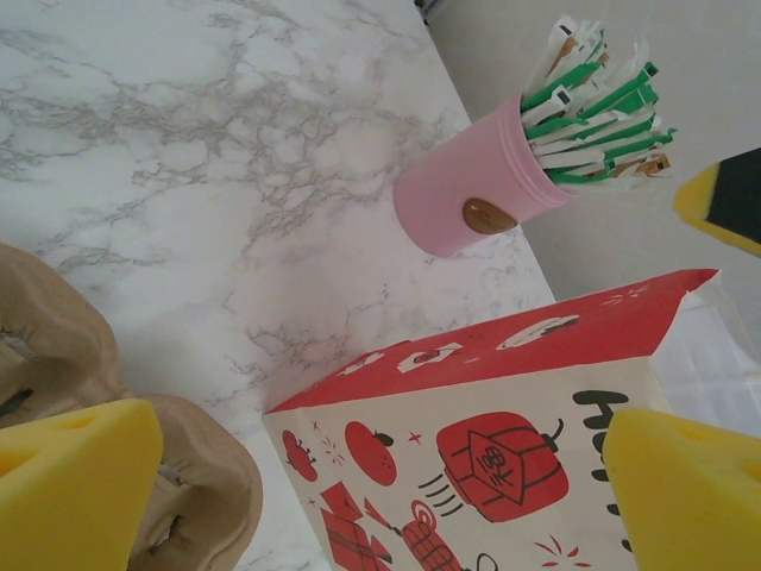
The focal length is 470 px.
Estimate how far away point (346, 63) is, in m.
0.498
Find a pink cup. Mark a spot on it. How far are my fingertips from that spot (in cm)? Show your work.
Where the fingertips would meet: pixel (383, 428), depth ≈ 9.5 cm
Pink cup: pixel (465, 208), depth ≈ 42.3 cm
Ahead = object depth − fingertip depth = 42.3 − 9.5 = 32.8 cm
Right of the fingertips ≈ 7.8 cm
Down from the fingertips ≈ -9.7 cm
Distance = √(ahead² + right² + down²) = √(32.8² + 7.8² + (-9.7)²) = 35.1 cm
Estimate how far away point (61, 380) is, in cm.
24.4
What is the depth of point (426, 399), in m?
0.205
